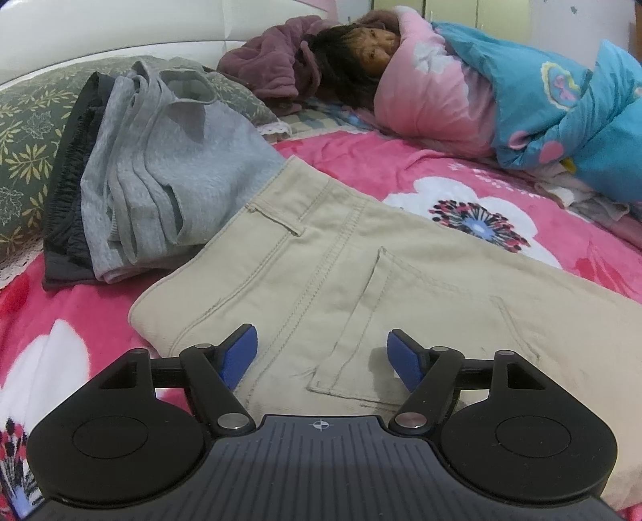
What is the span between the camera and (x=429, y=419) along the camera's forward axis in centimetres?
6.1

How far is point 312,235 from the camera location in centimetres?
22.9

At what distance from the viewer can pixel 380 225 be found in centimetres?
24.6

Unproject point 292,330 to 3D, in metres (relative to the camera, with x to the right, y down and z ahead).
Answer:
(-0.017, 0.039, 0.170)

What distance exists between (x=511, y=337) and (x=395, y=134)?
1.851ft

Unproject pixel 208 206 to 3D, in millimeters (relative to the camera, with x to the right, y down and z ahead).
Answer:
(-77, -38, 192)

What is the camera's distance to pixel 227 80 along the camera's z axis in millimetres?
394

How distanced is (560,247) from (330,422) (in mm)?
413

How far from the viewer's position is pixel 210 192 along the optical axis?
202 mm

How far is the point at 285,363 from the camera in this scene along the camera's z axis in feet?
0.495

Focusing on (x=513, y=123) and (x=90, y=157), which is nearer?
(x=90, y=157)

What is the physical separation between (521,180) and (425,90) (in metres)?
0.262

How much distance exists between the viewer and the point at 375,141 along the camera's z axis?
0.549 m

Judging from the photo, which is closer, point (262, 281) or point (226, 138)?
point (262, 281)

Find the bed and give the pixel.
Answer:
(482, 188)

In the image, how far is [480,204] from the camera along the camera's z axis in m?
0.378

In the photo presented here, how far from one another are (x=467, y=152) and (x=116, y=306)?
0.613 m
